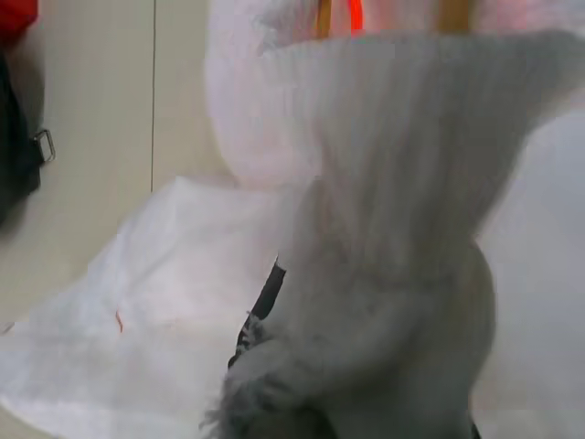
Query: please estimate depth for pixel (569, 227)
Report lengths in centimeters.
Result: ~12.4 centimeters
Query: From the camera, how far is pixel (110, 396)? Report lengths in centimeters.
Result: ~21.4 centimeters
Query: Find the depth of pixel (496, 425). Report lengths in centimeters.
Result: ~12.9 centimeters
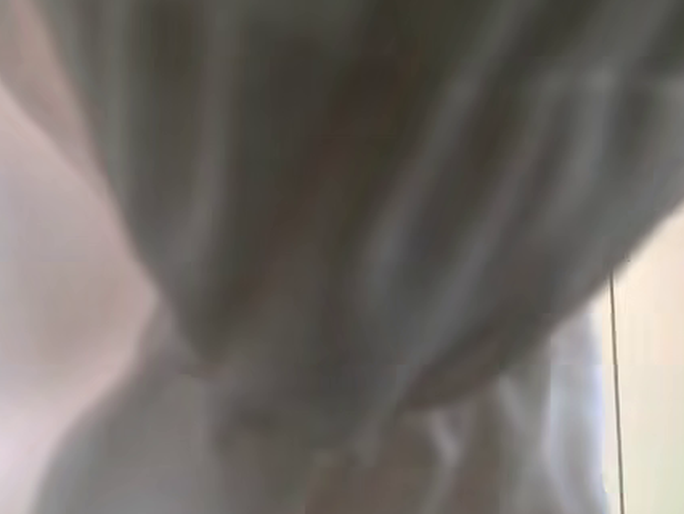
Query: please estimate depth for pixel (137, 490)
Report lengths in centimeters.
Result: ~14.0 centimeters
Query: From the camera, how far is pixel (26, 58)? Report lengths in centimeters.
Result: ~13.9 centimeters
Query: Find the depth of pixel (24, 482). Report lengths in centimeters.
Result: ~12.3 centimeters
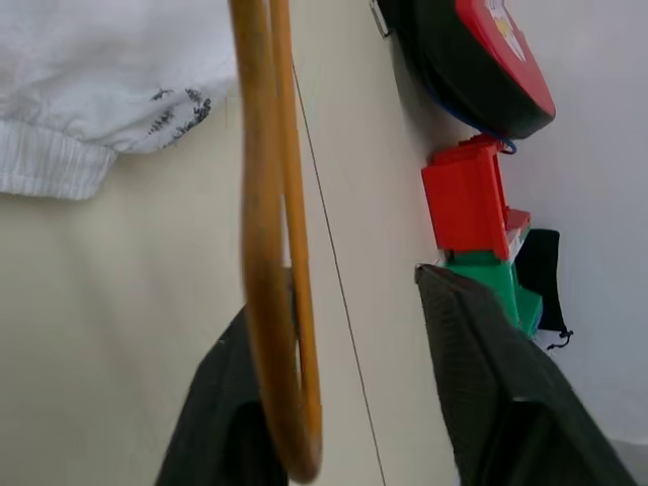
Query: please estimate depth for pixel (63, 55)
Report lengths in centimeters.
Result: ~13.4 centimeters
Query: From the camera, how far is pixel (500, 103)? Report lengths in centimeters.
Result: ~36.3 centimeters
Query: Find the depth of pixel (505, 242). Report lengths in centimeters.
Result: ~42.6 centimeters
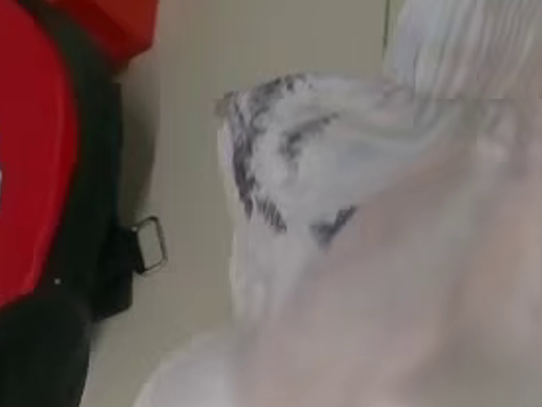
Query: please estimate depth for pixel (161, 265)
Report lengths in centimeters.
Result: ~47.1 centimeters
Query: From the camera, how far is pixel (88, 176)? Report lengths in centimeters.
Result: ~43.8 centimeters
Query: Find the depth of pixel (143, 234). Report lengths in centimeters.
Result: ~49.2 centimeters
